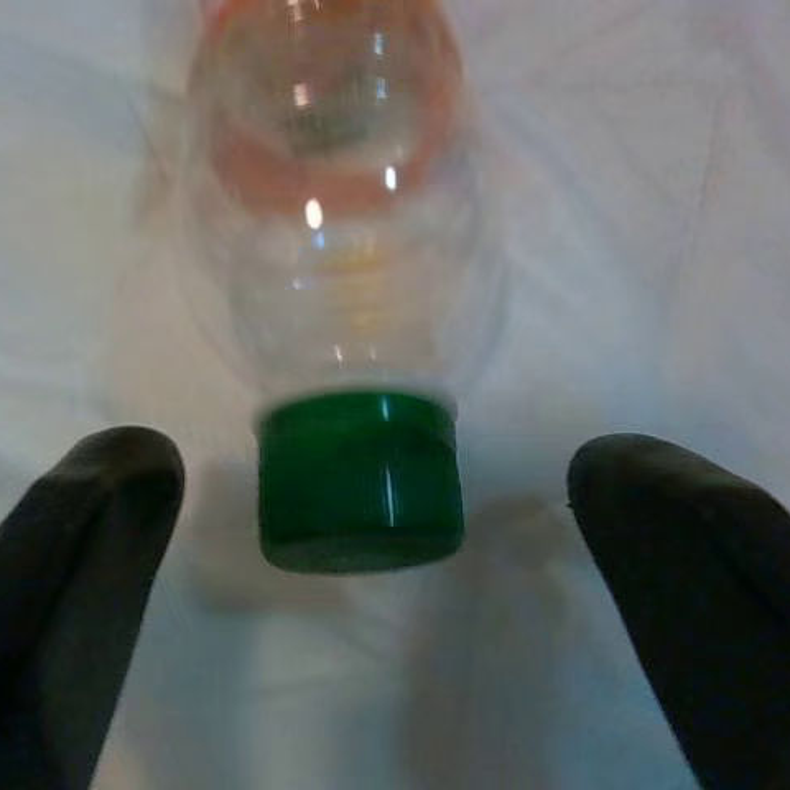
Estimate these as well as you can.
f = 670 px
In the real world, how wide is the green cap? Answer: 3.1 cm.
